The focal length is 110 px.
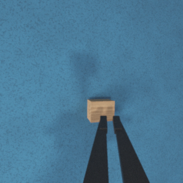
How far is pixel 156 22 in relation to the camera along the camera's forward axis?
7.63 inches

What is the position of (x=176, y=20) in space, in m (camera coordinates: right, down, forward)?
(0.167, -0.141, 0.204)

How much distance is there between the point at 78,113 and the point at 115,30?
0.146 meters

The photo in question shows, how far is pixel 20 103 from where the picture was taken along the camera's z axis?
15.3 centimetres

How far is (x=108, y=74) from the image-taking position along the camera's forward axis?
0.178m

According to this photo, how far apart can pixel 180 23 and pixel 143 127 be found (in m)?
0.221

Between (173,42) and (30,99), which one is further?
(173,42)

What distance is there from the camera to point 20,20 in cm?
14.8

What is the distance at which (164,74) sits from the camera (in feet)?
0.669

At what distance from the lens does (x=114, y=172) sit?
0.619 ft

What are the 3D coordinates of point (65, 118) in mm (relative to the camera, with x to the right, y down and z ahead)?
(-37, 40, 166)

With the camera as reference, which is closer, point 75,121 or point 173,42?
point 75,121

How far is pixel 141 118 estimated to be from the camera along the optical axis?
7.74 inches

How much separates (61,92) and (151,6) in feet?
0.712

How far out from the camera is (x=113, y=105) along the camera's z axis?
0.155 m

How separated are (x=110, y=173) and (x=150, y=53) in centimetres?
22.3
